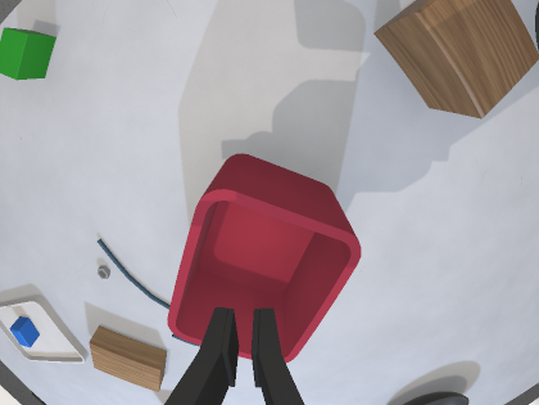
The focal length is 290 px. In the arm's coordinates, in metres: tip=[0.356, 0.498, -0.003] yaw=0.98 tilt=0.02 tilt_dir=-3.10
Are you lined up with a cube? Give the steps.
Cube: at (461, 44)
Spot straight below the gripper: (259, 215)
Error right in the image ~ 0.089 m
Error up in the image ~ 0.099 m
Image right, in the arm's axes = (cos(yaw), sin(yaw)) = (cos(0.98), sin(0.98)) = (0.557, 0.830)
Image up, in the arm's axes = (-sin(yaw), cos(yaw)) = (-0.830, 0.557)
Move = error right * image right + error up * image up = 0.089 * (0.557, 0.830) + 0.099 * (-0.830, 0.557) = (-0.033, 0.129) m
New position = tip + move = (0.356, 0.498) + (-0.033, 0.129) = (0.323, 0.627) m
Distance to move = sqrt((-0.033)**2 + 0.129**2) = 0.133 m
Lined up (within 0.02 m)? 0.133 >= 0.02, so no
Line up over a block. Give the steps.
Block: at (127, 359)
Spot straight below the gripper: (259, 215)
Error right in the image ~ -0.120 m
Error up in the image ~ -0.131 m
Image right, in the arm's axes = (cos(yaw), sin(yaw)) = (cos(0.98), sin(0.98)) = (0.557, 0.830)
Image up, in the arm's axes = (-sin(yaw), cos(yaw)) = (-0.830, 0.557)
Move = error right * image right + error up * image up = -0.120 * (0.557, 0.830) + (-0.131) * (-0.830, 0.557) = (0.042, -0.173) m
New position = tip + move = (0.356, 0.498) + (0.042, -0.173) = (0.398, 0.325) m
Distance to move = sqrt(0.042**2 + (-0.173)**2) = 0.178 m
Lined up already (within 0.02 m)? 0.178 >= 0.02, so no
